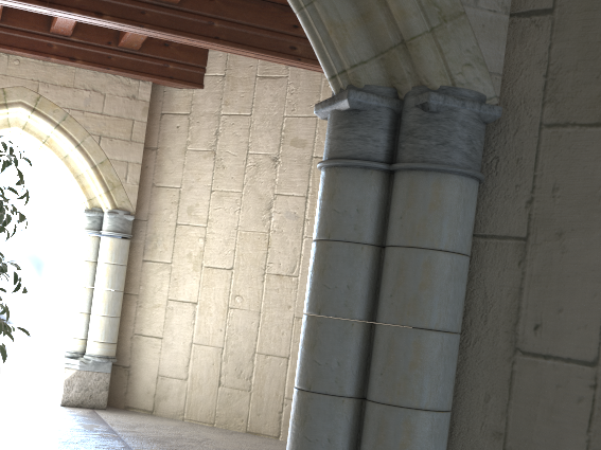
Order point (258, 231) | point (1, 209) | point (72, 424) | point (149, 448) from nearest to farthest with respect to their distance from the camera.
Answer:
1. point (1, 209)
2. point (149, 448)
3. point (72, 424)
4. point (258, 231)

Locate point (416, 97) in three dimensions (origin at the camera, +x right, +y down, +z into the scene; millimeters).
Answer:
(339, -373, 2824)

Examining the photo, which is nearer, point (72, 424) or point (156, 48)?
point (72, 424)

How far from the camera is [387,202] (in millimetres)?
2880

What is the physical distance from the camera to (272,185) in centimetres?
802

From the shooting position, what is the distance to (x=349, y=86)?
2907 mm

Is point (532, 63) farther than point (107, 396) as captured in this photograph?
No

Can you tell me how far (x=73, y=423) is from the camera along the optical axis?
278 inches

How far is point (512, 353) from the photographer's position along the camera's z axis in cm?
278

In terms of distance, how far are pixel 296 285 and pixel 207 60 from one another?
2.22 metres

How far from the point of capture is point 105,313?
8.13 metres

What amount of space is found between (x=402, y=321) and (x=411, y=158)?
481 mm

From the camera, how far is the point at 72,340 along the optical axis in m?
8.20

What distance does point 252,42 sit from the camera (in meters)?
7.04

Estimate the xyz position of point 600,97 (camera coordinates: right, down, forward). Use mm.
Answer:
(845, -356, 2735)

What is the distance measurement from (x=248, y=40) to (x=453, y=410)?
4.66 m

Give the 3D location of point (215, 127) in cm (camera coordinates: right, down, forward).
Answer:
(-75, -86, 832)

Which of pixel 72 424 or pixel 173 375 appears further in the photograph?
pixel 173 375

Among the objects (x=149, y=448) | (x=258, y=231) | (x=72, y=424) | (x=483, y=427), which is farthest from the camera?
(x=258, y=231)

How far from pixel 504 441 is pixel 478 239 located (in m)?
0.61

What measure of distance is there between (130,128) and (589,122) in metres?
6.06

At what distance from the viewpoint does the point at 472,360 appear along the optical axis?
286 cm

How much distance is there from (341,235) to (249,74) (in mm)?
5596
